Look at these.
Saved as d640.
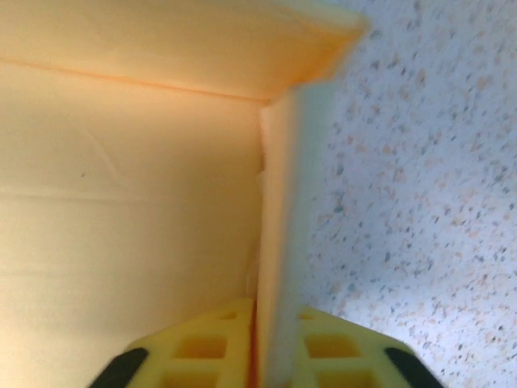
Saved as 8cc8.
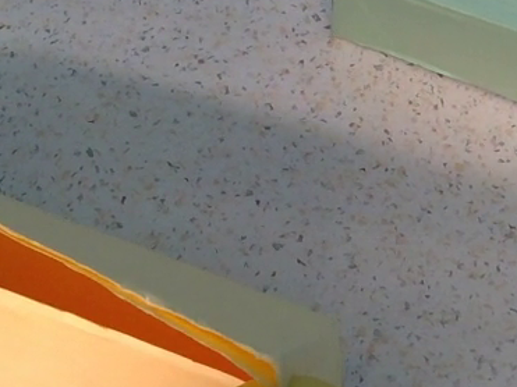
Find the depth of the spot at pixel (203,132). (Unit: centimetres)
roughly 24.9 centimetres
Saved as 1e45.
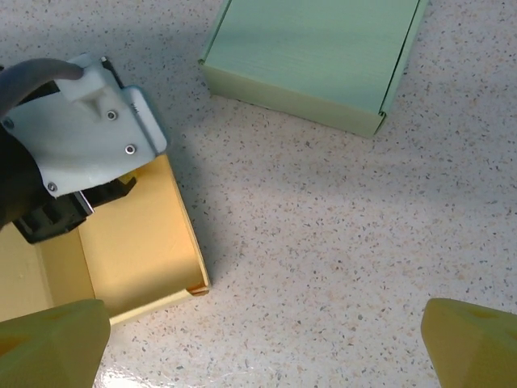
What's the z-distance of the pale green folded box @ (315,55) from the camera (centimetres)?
roughly 23.5 centimetres
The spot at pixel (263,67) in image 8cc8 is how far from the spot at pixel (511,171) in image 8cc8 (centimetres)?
roughly 11.9 centimetres
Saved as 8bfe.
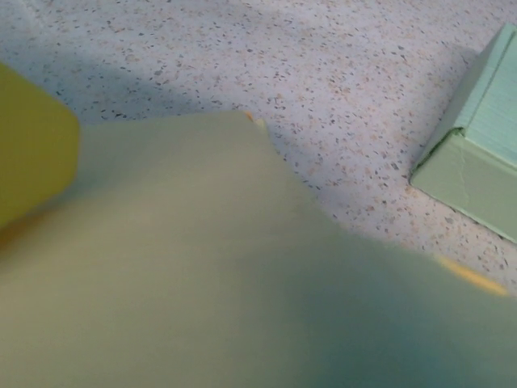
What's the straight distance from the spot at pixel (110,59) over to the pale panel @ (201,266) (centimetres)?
roughly 15.6 centimetres
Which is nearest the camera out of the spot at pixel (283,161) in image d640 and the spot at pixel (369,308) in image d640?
the spot at pixel (283,161) in image d640
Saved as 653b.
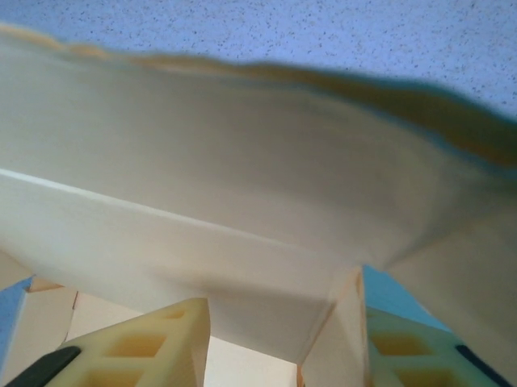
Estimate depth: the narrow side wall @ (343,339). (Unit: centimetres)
roughly 7.1 centimetres
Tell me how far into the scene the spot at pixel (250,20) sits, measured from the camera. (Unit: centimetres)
roughly 35.7 centimetres
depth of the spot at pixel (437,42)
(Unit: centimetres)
roughly 30.9 centimetres
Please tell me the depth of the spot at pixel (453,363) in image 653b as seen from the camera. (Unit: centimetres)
roughly 5.7 centimetres
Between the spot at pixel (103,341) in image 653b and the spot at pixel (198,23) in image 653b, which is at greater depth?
the spot at pixel (198,23) in image 653b
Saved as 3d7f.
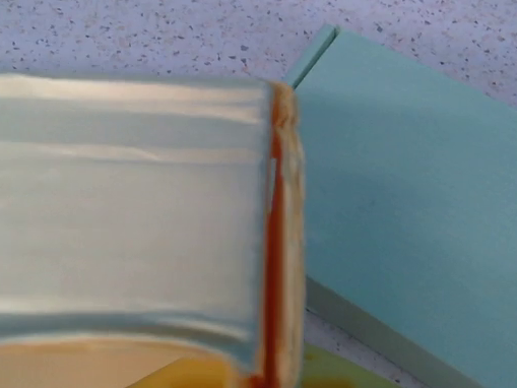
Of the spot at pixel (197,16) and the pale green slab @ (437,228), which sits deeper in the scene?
the spot at pixel (197,16)
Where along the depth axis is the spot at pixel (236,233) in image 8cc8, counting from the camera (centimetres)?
roughly 23.1 centimetres
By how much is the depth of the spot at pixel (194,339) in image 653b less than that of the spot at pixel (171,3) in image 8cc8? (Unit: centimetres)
19.9 centimetres
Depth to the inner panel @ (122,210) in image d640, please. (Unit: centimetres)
roughly 7.8 centimetres
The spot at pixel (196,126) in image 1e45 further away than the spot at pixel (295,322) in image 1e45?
yes
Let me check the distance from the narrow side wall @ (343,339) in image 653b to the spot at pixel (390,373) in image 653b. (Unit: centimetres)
roughly 1.6 centimetres
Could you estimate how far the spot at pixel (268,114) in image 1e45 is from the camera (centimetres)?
roughly 27.7 centimetres
